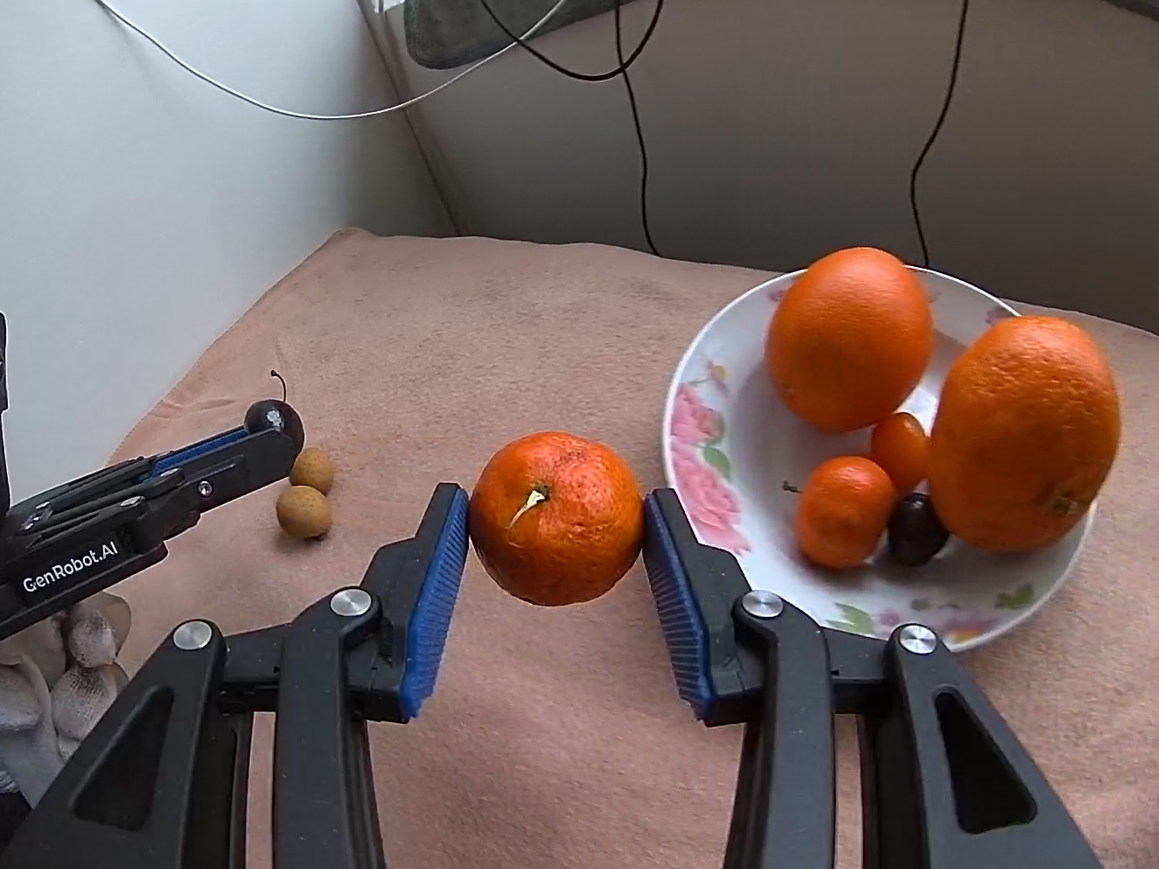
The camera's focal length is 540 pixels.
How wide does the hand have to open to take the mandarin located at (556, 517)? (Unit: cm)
Maybe 3.6cm.
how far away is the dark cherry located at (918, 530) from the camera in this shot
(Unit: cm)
It's about 14.1cm away.
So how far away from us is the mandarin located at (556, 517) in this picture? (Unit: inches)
That's 4.0in.
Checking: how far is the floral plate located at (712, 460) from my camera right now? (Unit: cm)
That's 18.8cm.
